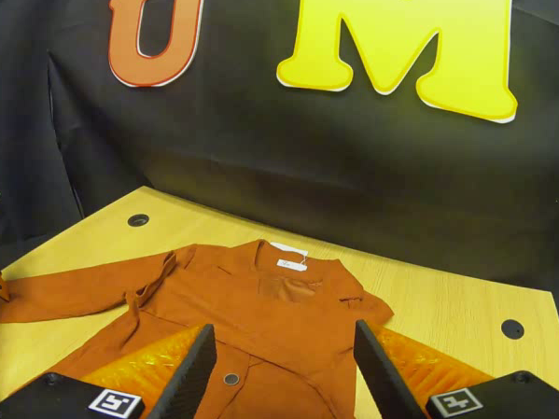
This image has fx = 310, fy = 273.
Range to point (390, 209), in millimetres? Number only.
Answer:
505
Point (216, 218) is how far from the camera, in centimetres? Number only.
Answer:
71.5
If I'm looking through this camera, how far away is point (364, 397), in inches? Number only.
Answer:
12.7
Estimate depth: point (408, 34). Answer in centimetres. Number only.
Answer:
31.9
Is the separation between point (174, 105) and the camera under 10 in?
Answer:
no
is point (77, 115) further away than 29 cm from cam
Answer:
yes
